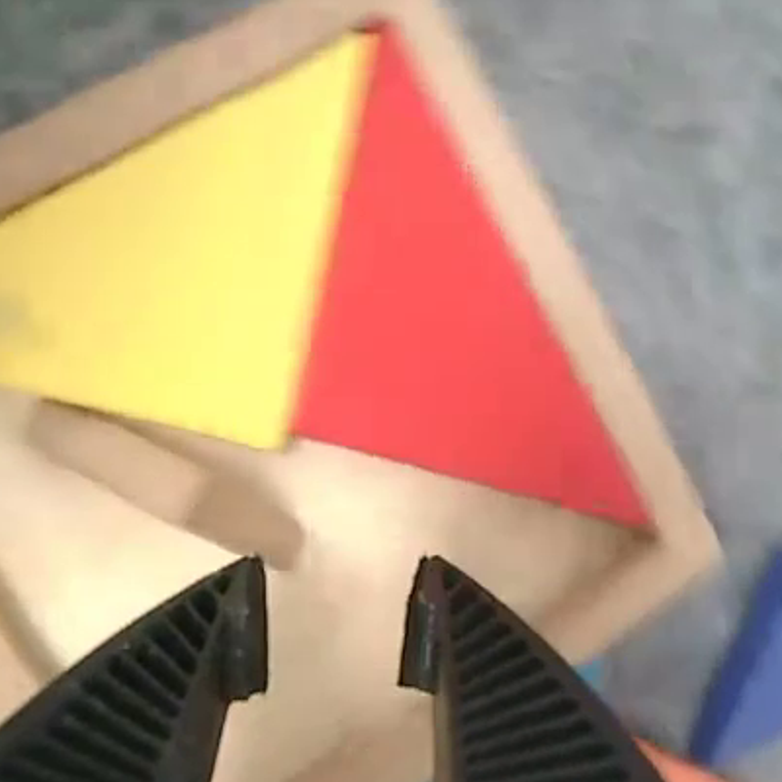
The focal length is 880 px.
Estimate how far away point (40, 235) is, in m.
0.13
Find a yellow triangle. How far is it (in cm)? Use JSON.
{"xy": [137, 270], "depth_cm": 13.4}
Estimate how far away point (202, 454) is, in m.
0.14
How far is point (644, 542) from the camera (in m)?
0.16
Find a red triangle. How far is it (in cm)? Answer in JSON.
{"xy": [438, 350], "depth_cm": 14.8}
